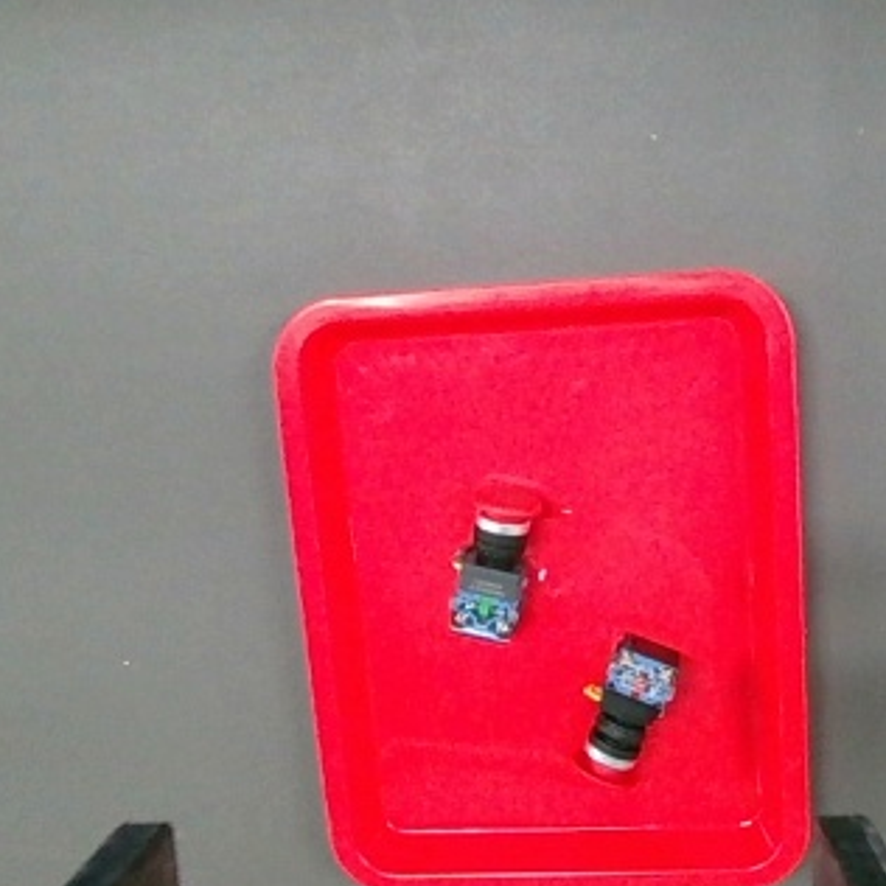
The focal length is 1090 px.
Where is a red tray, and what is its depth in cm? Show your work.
Pixel: (626, 396)
Opposite edges: (303, 600), (799, 576)
Span in pixels = √((799 − 303)² + (600 − 576)²) = 497 px
Real span ≈ 26.6 cm
Distance = focal length × real span ÷ span in pixels = 1090 × 26.6 ÷ 497 = 58.3 cm
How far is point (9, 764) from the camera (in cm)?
65.4
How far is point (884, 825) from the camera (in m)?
0.606
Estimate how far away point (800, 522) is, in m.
0.562
